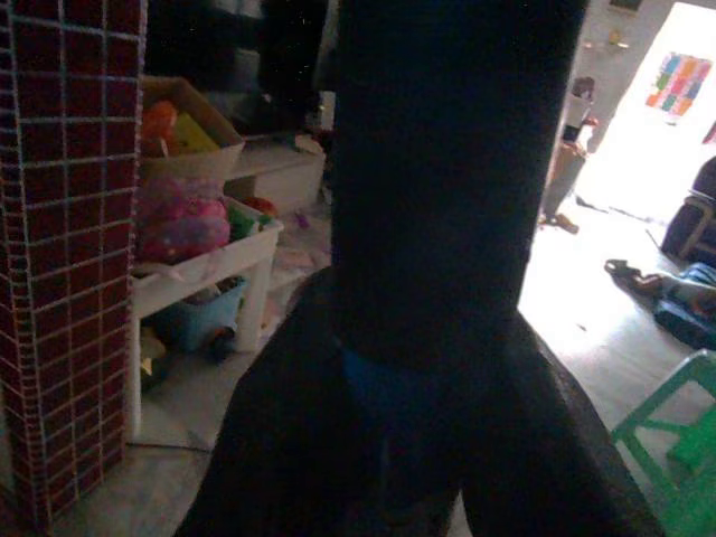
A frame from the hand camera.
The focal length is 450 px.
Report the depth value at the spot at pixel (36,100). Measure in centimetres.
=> 50.3cm.
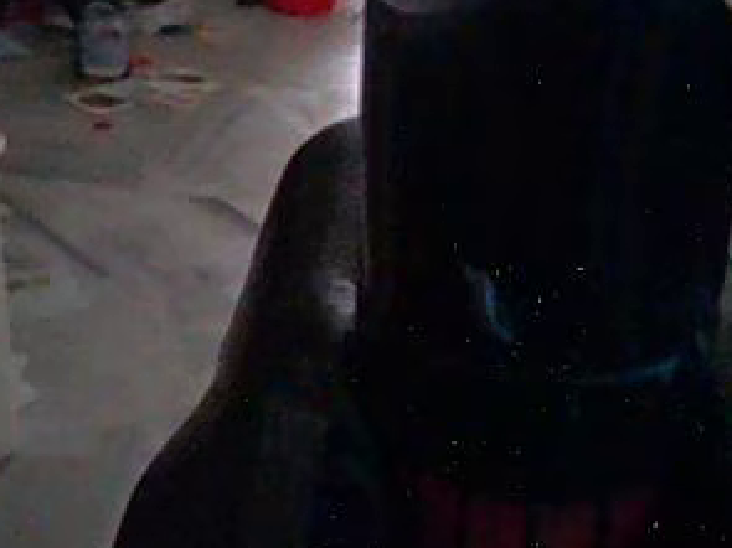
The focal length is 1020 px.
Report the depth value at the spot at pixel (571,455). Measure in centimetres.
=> 6.4cm.
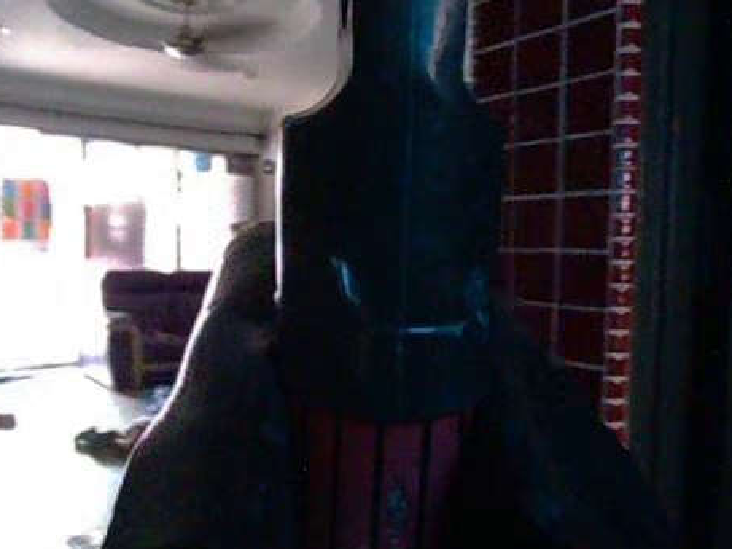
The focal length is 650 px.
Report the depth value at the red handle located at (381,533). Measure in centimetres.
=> 6.3cm.
